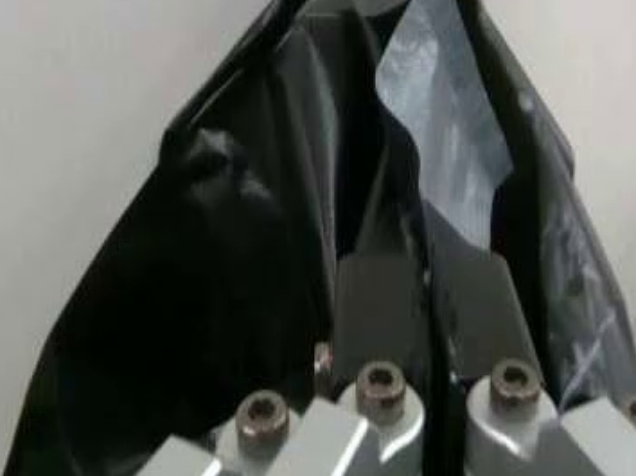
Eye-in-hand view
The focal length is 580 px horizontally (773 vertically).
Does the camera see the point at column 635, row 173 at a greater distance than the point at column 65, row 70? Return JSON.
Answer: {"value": true}
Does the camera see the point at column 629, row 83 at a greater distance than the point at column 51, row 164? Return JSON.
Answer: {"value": true}
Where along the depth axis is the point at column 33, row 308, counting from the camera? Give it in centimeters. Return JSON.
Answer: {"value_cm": 33.8}
